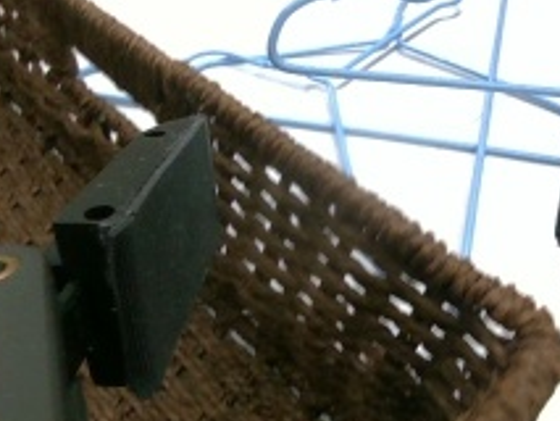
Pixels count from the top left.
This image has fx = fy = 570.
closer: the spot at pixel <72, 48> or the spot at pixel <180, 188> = spot at pixel <180, 188>
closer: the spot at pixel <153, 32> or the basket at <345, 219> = basket at <345, 219>
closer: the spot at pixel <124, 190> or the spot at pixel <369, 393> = spot at pixel <124, 190>
